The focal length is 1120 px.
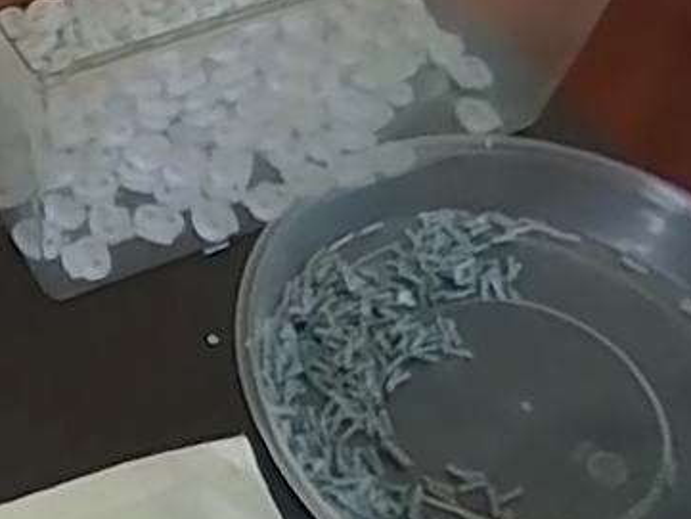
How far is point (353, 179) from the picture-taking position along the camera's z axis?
1.771 feet

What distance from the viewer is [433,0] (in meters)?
0.618

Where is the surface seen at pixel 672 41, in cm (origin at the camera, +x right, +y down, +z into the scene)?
(29.8, -20.9, 115.3)

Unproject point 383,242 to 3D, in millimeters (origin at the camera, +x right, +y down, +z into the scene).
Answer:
(15, -8, 521)

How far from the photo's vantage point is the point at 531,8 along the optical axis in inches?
22.43

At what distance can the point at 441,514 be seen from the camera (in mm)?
441

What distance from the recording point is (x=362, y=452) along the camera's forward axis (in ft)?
1.463

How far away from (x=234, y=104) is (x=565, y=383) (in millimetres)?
196

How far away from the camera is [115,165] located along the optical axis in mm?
510

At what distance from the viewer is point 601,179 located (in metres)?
0.547

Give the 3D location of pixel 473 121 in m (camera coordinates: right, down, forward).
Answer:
(0.060, -0.069, 0.581)

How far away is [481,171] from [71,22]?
0.211m

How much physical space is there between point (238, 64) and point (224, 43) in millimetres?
13

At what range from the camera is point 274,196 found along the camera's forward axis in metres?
0.521

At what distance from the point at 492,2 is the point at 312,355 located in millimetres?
221

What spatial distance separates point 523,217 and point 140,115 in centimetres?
18.3

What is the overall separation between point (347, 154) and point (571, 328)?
5.02 inches

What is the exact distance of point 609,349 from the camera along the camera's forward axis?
507 millimetres
